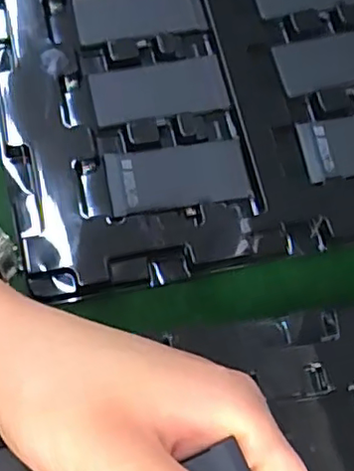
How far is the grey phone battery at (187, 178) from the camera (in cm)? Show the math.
Edge pixels: (107, 187), (244, 166)
Actual span ≈ 7.6 cm
Apparent span = √((244 − 107)² + (187 − 166)²) = 139 px
Focal length ≈ 620 px
Depth = focal length × actual span / apparent span = 620 × 7.6 / 139 = 33.9 cm
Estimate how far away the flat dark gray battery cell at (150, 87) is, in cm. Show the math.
Edge pixels: (91, 101), (223, 80)
Actual span ≈ 7.6 cm
Apparent span = √((223 − 91)² + (101 − 80)²) = 134 px
Depth = focal length × actual span / apparent span = 620 × 7.6 / 134 = 35.2 cm
